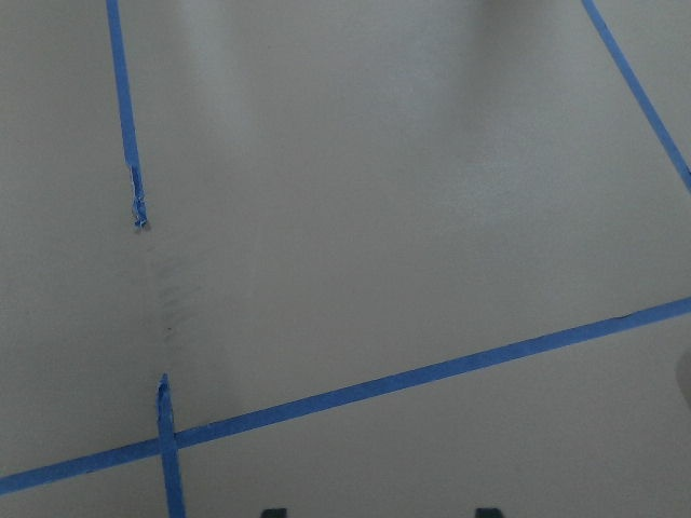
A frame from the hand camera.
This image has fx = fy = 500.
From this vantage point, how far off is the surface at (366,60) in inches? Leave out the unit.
16.1
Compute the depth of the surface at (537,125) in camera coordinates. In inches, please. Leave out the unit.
15.3
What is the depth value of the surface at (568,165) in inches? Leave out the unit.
14.8
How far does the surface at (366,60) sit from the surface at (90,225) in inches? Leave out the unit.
9.7
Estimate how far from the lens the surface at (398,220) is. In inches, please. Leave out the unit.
14.2
